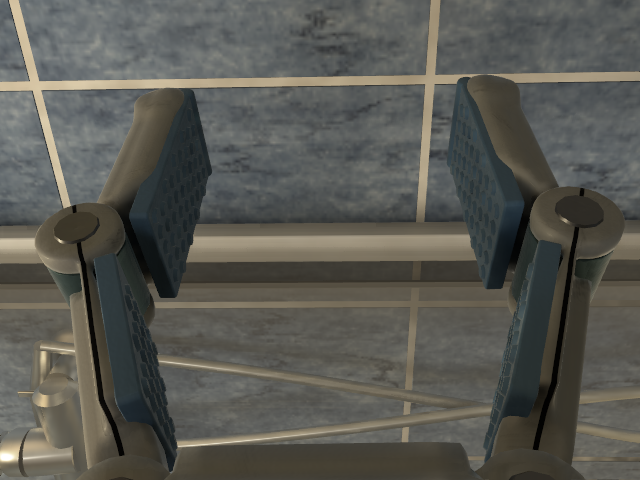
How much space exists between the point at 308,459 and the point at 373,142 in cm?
47.2

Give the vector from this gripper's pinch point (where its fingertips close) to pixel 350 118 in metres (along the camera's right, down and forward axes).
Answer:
(0.025, -0.086, 0.374)

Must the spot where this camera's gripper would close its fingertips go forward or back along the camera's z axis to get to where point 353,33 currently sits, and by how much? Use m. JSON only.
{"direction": "forward", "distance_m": 0.339}

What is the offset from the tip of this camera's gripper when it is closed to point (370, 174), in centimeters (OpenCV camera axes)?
(4.5, -4.0, 39.9)

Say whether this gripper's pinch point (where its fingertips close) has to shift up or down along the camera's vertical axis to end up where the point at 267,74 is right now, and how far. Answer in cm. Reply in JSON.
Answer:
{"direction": "up", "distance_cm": 12.0}

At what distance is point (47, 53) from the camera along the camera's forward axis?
0.488 meters

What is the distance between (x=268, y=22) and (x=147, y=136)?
38.3cm

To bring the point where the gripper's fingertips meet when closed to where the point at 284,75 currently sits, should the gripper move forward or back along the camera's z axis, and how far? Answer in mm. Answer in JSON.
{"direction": "forward", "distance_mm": 357}

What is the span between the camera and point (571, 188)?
10.3 cm

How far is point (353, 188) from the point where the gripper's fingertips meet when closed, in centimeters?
40.8

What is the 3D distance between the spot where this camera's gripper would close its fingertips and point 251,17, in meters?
0.375

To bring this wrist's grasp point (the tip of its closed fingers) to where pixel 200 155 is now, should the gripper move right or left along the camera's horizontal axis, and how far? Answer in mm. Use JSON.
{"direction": "left", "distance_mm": 30}

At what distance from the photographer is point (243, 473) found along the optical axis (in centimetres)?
6.1

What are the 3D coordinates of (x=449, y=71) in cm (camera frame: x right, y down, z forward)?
(10.8, -14.1, 48.7)

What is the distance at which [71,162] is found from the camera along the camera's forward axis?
53.5cm

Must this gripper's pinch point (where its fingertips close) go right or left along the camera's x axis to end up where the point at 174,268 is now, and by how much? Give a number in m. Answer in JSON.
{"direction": "left", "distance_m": 0.032}

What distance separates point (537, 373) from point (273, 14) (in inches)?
17.45

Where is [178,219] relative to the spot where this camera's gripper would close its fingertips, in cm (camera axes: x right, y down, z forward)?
(-3.1, 1.6, -1.4)

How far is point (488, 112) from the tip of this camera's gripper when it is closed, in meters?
0.037

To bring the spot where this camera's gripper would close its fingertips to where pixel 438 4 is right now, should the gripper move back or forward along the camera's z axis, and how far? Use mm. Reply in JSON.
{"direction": "forward", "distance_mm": 328}
